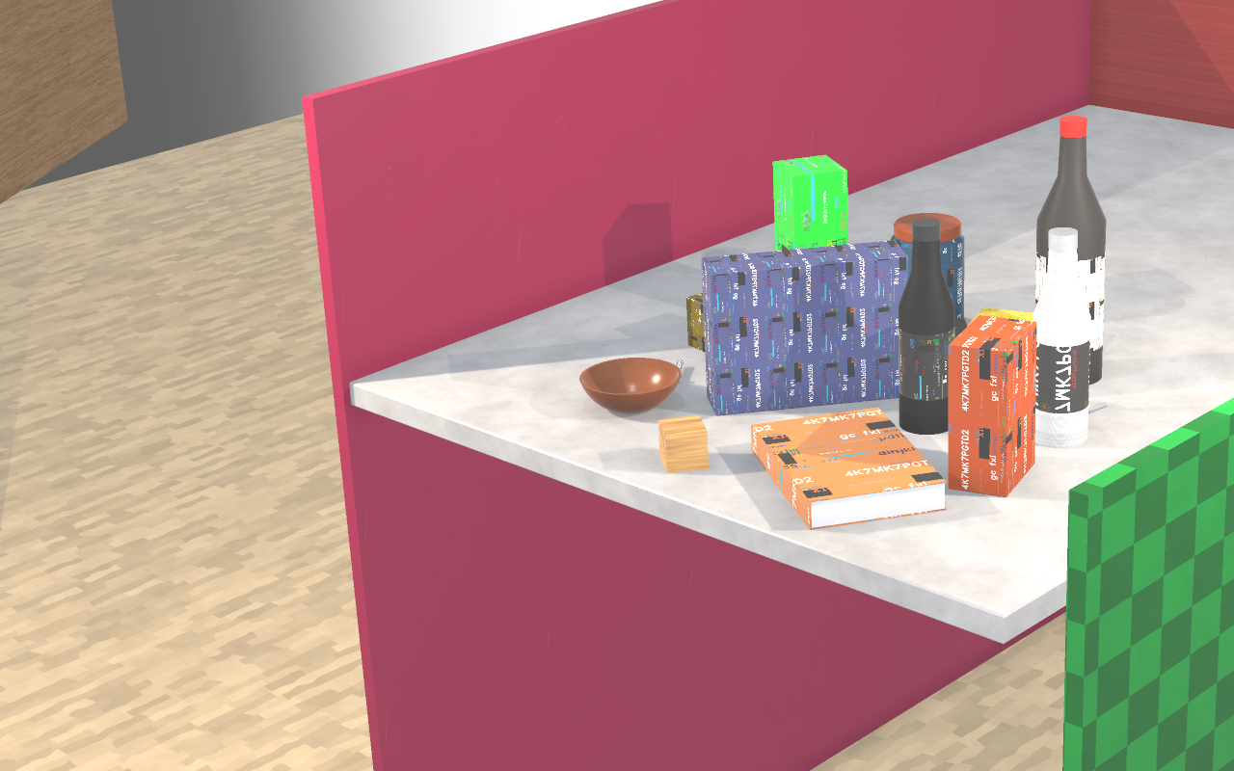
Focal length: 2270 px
### Camera-to-point at x=1073, y=199 range? Give it in m. Number only.
2.49

### Range to the point at x=999, y=311? Give it in m. Number only.
2.72

### Need depth of the point at x=11, y=147 from the camera. Give it in m. Number only.
6.80

### What distance separates the cube @ x=683, y=443 from the camera? Give it in m. Number only.
2.38

